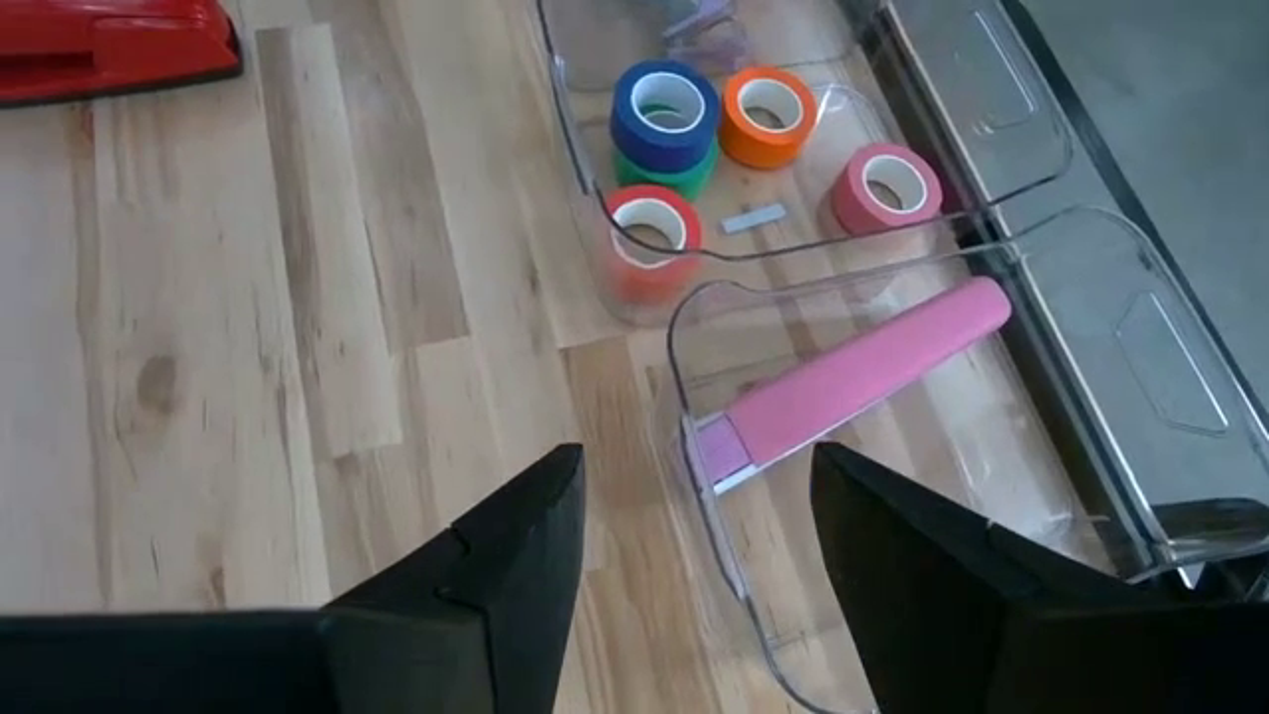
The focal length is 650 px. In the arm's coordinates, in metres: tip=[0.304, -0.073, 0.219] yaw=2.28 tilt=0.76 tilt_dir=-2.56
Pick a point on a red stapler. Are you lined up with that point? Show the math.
Red stapler: pixel (86, 48)
Spot straight below the gripper: (606, 573)
Offset right in the picture ~ -0.286 m
Offset up in the picture ~ 0.258 m
Picture right, in the arm's axes = (cos(yaw), sin(yaw)) = (cos(2.28), sin(2.28)) = (-0.651, 0.759)
Picture up, in the arm's axes = (-sin(yaw), cos(yaw)) = (-0.759, -0.651)
Move = offset right * picture right + offset up * picture up = -0.286 * (-0.651, 0.759) + 0.258 * (-0.759, -0.651) = (-0.010, -0.385) m
New position = tip + move = (0.304, -0.073) + (-0.010, -0.385) = (0.294, -0.458) m
Length of the move = sqrt((-0.010)**2 + (-0.385)**2) = 0.385 m
Lined up (within 0.02 m)? 0.385 >= 0.02, so no
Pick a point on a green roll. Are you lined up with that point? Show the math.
Green roll: pixel (685, 181)
Spot straight below the gripper: (606, 573)
Offset right in the picture ~ 0.039 m
Offset up in the picture ~ 0.219 m
Picture right, in the arm's axes = (cos(yaw), sin(yaw)) = (cos(2.28), sin(2.28)) = (-0.651, 0.759)
Picture up, in the arm's axes = (-sin(yaw), cos(yaw)) = (-0.759, -0.651)
Move = offset right * picture right + offset up * picture up = 0.039 * (-0.651, 0.759) + 0.219 * (-0.759, -0.651) = (-0.192, -0.113) m
New position = tip + move = (0.304, -0.073) + (-0.192, -0.113) = (0.112, -0.186) m
Length of the move = sqrt((-0.192)**2 + (-0.113)**2) = 0.223 m
Lined up (within 0.02 m)? 0.223 >= 0.02, so no
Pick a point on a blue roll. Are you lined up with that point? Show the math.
Blue roll: pixel (663, 86)
Spot straight below the gripper: (606, 573)
Offset right in the picture ~ 0.022 m
Offset up in the picture ~ 0.264 m
Picture right, in the arm's axes = (cos(yaw), sin(yaw)) = (cos(2.28), sin(2.28)) = (-0.651, 0.759)
Picture up, in the arm's axes = (-sin(yaw), cos(yaw)) = (-0.759, -0.651)
Move = offset right * picture right + offset up * picture up = 0.022 * (-0.651, 0.759) + 0.264 * (-0.759, -0.651) = (-0.215, -0.155) m
New position = tip + move = (0.304, -0.073) + (-0.215, -0.155) = (0.089, -0.228) m
Length of the move = sqrt((-0.215)**2 + (-0.155)**2) = 0.265 m
Lined up (within 0.02 m)? 0.265 >= 0.02, so no
